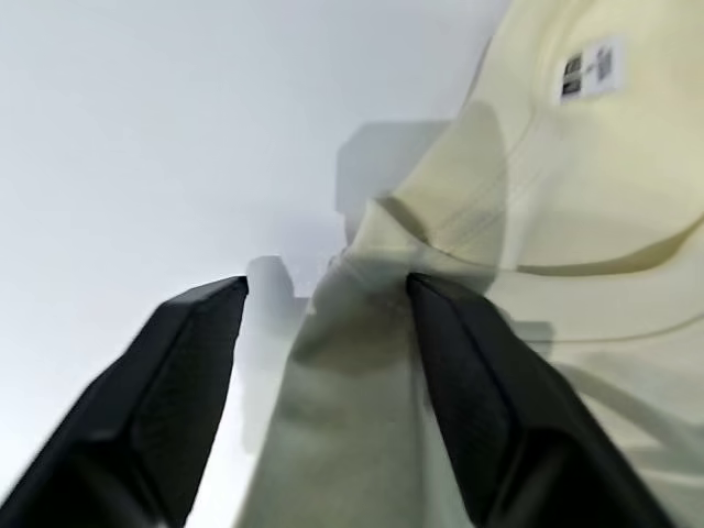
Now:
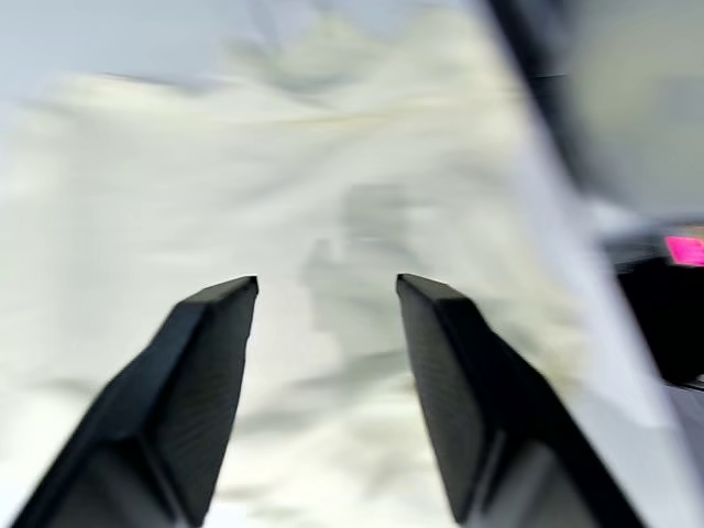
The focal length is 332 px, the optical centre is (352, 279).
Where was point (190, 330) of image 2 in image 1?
on the gripper
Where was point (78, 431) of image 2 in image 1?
on the gripper
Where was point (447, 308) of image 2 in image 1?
on the gripper
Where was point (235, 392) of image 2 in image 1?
on the gripper
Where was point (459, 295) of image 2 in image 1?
on the gripper
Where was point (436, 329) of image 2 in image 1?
on the gripper
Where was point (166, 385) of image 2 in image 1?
on the gripper
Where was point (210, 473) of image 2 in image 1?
on the gripper
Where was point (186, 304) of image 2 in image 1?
on the gripper
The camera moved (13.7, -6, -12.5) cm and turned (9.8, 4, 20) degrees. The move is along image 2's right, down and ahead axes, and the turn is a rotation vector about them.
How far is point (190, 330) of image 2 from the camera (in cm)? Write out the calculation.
Same point in image 1: it moves with the camera, so can't triangulate
Depth ≈ 6.5 cm
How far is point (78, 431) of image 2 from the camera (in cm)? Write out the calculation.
Same point in image 1: it moves with the camera, so can't triangulate
Depth ≈ 5.6 cm
